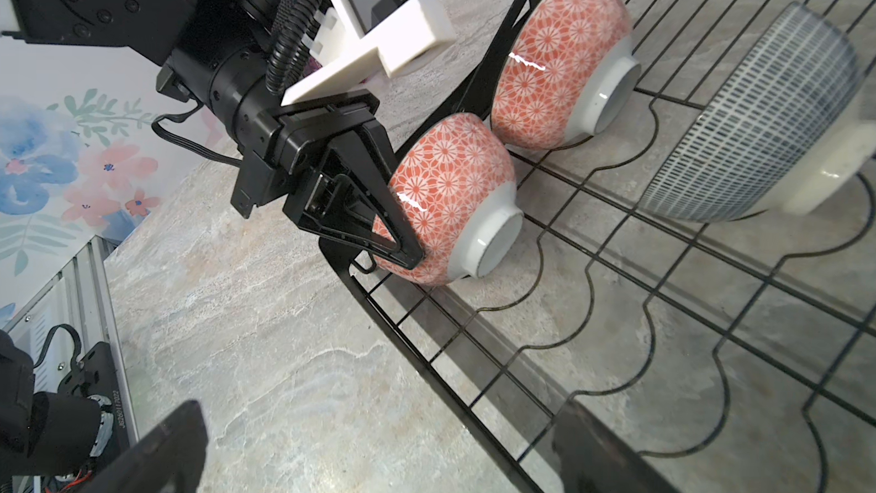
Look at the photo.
the glossy red bowl at (450, 200) lateral side relative to the gripper	right
fingertips to the blue bowl at (756, 120) (m)	right by 0.17 / up by 0.05 / forward by 0.11
forward gap from the jaw tips along the approach axis to the glossy red bowl at (450, 200) (m)	0.13
